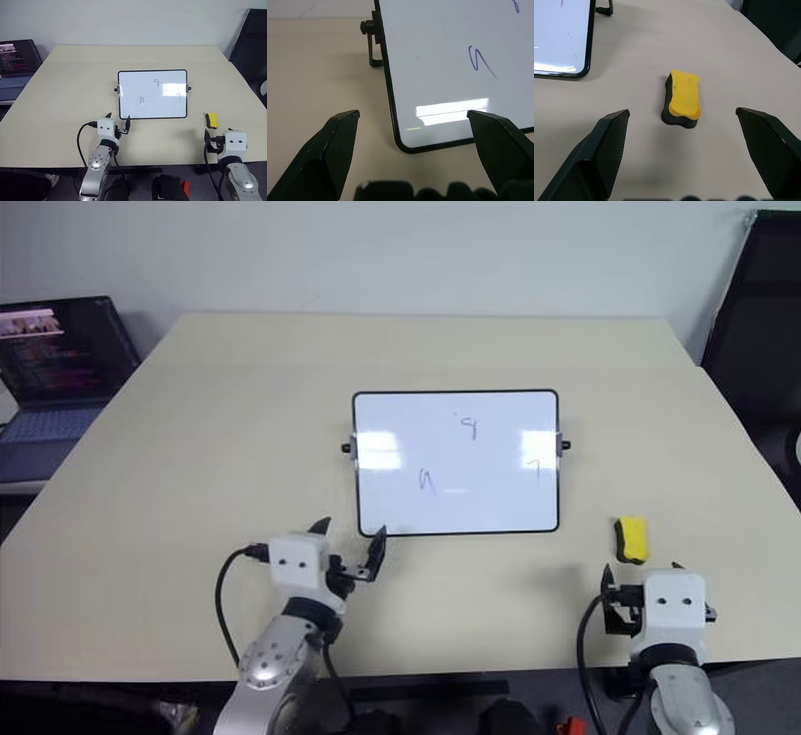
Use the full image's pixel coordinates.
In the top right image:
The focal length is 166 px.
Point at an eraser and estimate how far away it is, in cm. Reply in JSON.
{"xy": [682, 99], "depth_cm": 14.6}
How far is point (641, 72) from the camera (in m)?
0.191
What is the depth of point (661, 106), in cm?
16.6
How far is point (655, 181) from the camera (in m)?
0.109
